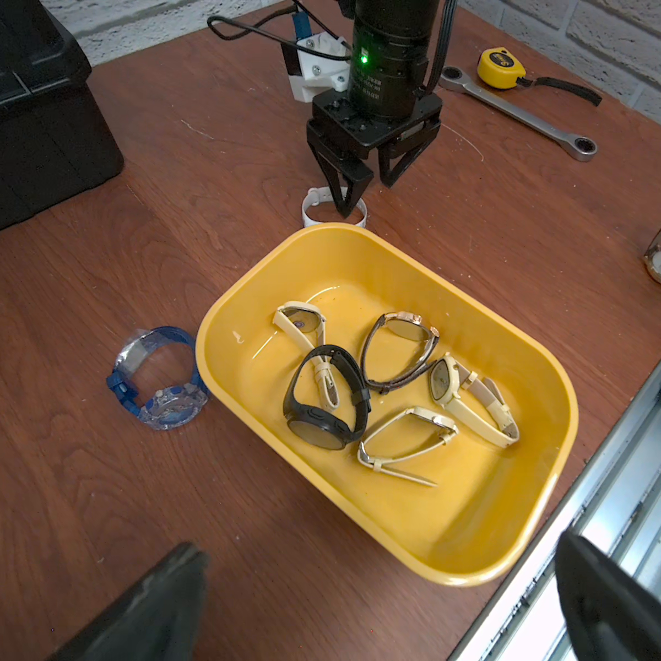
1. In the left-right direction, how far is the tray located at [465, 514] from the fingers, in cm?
Right 5.7 cm
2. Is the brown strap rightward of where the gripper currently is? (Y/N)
Y
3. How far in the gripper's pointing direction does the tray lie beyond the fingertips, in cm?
Approximately 12.1 cm
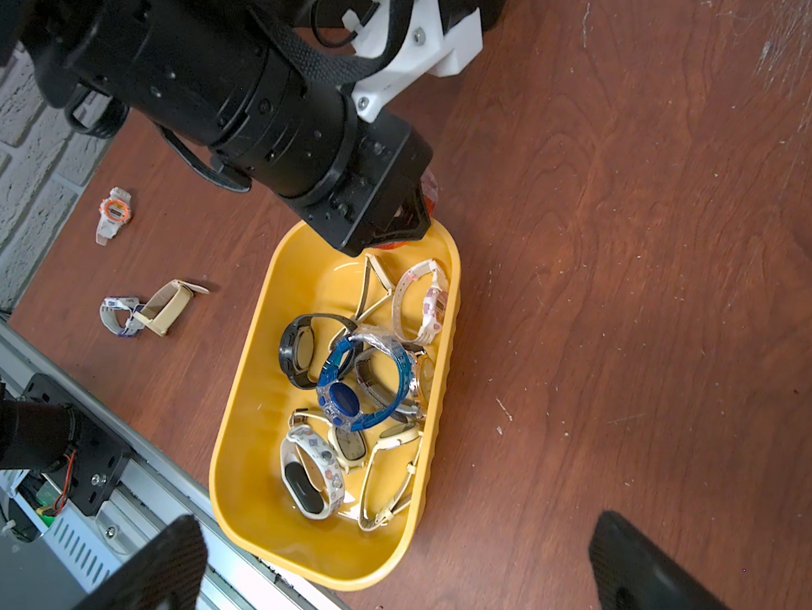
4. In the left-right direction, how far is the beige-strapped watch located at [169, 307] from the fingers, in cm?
Left 24.7 cm
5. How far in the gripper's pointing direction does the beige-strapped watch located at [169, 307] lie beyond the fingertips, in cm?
Approximately 31.0 cm
